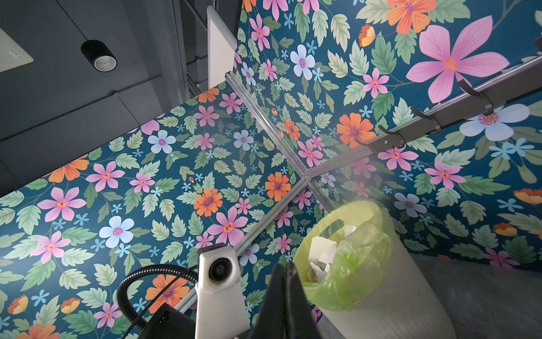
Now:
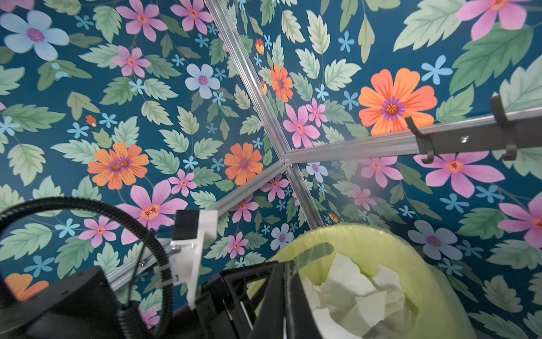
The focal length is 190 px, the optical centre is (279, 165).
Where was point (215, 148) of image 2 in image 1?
[258, 180]
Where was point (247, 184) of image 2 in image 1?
[282, 199]
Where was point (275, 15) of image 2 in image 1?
[280, 96]
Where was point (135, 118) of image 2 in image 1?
[211, 172]
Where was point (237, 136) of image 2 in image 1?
[270, 169]
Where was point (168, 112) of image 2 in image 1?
[228, 164]
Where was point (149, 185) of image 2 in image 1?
[225, 211]
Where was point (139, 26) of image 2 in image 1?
[205, 120]
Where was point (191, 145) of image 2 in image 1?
[244, 181]
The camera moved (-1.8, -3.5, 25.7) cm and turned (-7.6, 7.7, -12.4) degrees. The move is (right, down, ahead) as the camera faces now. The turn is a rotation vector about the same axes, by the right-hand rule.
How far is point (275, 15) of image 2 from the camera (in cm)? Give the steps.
Match in image 1: (280, 96)
Lens distortion: small, but non-square pixels can throw off triangulation
Depth by eye ≈ 40.4 cm
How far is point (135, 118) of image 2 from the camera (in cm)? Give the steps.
Match in image 1: (211, 172)
Lens distortion: small
Without the rotation = (211, 172) rotated by (7.6, -7.7, 12.4) degrees = (183, 128)
Disparity in x = 183 - 135 = 48 px
Pixels from centre = 183 - 279 = -96 px
Depth = (focal length · move right - pixels from centre · move ahead) / disparity = (190 · (-1.8) - (-96) · 25.7) / 48 = (-342 - (-2467.2)) / 48 = 2125.2 / 48 = 44.3 cm
